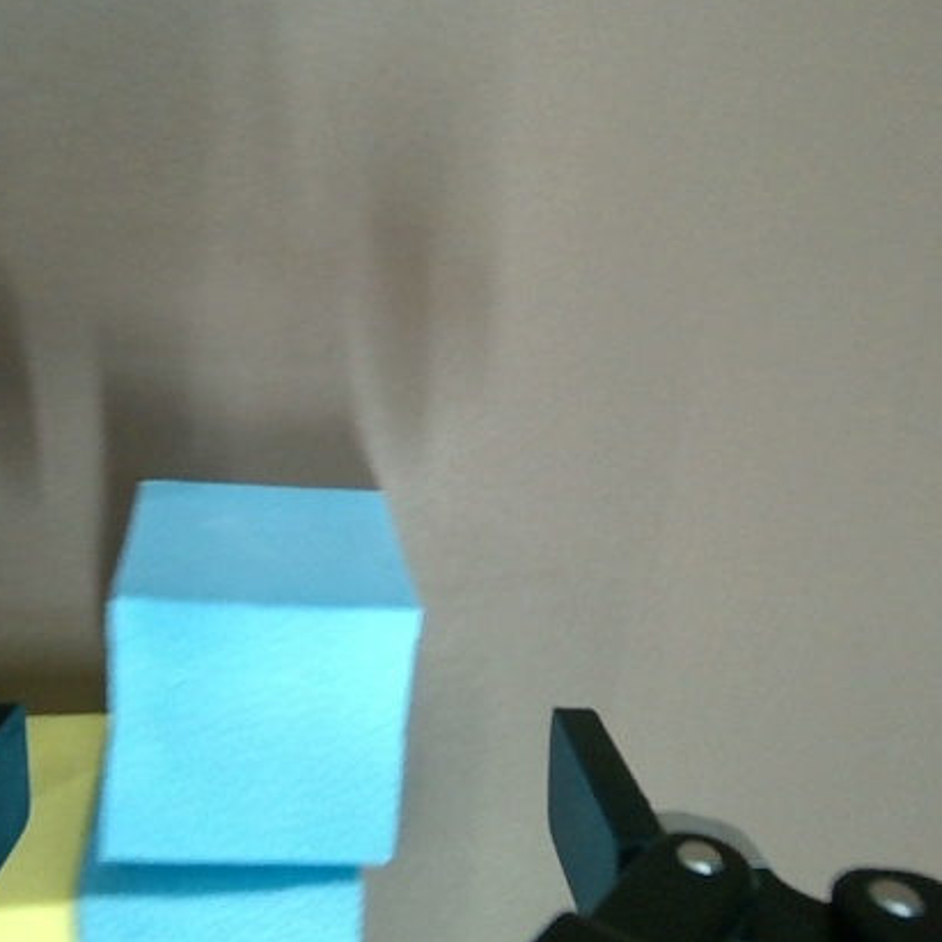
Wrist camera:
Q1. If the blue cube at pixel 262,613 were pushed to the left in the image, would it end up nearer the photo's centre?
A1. No.

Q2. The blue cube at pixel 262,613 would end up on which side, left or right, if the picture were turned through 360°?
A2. Left.

